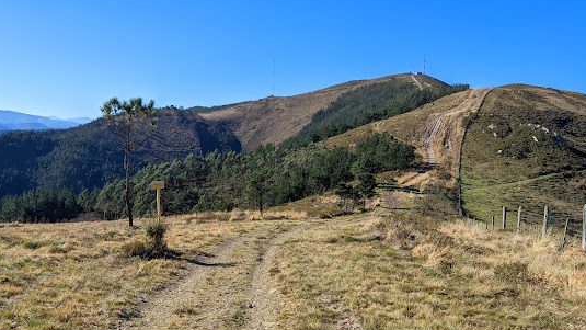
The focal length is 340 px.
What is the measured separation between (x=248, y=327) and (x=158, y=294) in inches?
143

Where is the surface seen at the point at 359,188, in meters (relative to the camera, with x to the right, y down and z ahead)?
(8.12, 2.79, 40.90)

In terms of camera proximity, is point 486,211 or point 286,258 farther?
point 486,211

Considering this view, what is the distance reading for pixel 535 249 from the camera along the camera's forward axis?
41.3 feet

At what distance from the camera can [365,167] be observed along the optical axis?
152 feet

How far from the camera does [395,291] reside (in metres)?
9.00

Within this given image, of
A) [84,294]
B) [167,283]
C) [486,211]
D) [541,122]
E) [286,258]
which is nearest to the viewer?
[84,294]

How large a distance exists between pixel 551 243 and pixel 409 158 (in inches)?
1978

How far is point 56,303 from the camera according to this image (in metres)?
8.35

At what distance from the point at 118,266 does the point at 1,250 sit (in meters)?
5.01

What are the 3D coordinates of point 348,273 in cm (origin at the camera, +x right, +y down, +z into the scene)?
(180, 349, 1091)

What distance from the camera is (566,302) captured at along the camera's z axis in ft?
24.7

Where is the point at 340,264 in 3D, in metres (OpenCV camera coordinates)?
(1.69, 3.57, 12.14)

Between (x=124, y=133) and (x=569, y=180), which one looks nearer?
(x=124, y=133)

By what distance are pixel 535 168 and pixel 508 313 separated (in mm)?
52125

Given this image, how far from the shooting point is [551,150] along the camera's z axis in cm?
5450

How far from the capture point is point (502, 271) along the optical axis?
32.0ft

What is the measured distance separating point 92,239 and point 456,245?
16526 millimetres

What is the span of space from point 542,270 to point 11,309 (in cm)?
1351

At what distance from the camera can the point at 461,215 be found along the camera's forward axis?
27.8m

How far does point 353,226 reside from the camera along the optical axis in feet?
77.7

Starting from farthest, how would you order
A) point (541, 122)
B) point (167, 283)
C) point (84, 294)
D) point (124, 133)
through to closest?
point (541, 122), point (124, 133), point (167, 283), point (84, 294)
